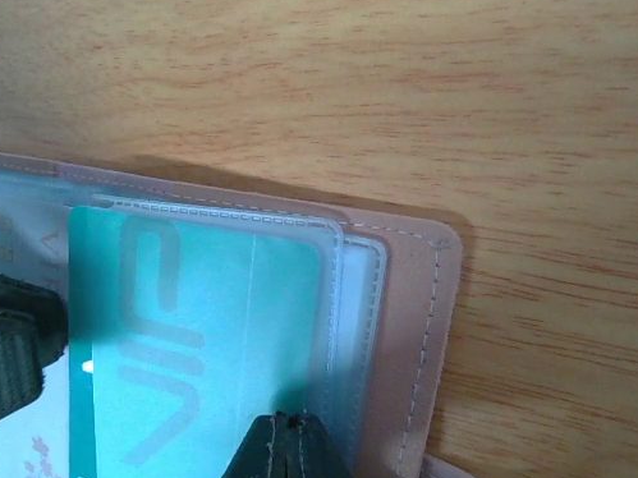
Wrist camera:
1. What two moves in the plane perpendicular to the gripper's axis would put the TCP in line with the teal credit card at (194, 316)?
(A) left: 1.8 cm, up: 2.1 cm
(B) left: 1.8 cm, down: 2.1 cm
(A) left: 1.8 cm, up: 2.1 cm
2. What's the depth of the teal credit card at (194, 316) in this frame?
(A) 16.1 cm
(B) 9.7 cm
(B) 9.7 cm
